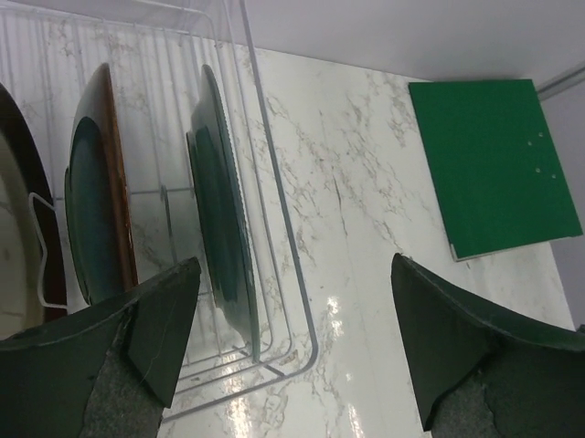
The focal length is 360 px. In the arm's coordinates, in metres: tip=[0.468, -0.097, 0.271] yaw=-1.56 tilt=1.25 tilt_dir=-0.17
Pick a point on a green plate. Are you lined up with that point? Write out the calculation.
Green plate: at (222, 218)
Going straight down, the gripper lands at: (251, 281)
Gap right in the picture ≈ -0.018 m
Gap up in the picture ≈ 0.032 m
Picture right, in the arm's axes = (cos(yaw), sin(yaw)) = (cos(-1.56), sin(-1.56)) = (0.011, -1.000)
Picture up, in the arm's axes = (-sin(yaw), cos(yaw)) = (1.000, 0.011)
Move = gap right × picture right + gap up × picture up = -0.018 × (0.011, -1.000) + 0.032 × (1.000, 0.011) = (0.032, 0.018) m
New position = tip + move = (0.468, -0.097) + (0.032, 0.018) = (0.500, -0.079) m
Distance to move = √(0.032² + 0.018²) = 0.037 m
Lined up (within 0.02 m)? 0.037 ≥ 0.02, so no
